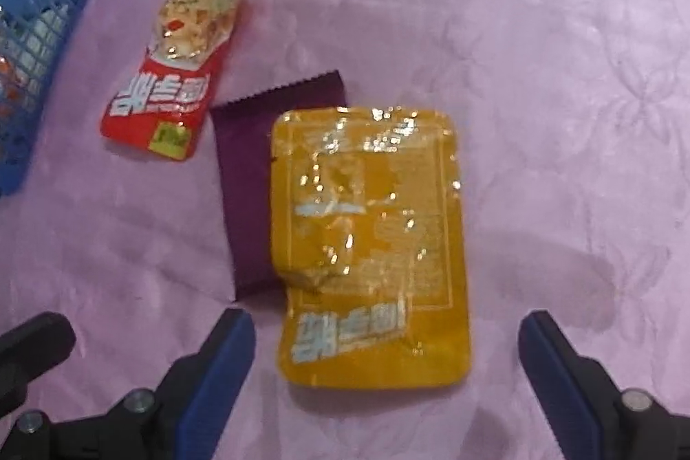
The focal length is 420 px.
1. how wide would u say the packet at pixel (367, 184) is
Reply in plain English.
I'd say 56 millimetres.
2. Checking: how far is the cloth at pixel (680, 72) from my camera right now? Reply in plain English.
Looks like 131 millimetres.
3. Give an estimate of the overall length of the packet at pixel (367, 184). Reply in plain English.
Somewhere around 86 millimetres.
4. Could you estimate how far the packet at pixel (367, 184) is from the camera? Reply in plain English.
Somewhere near 125 millimetres.
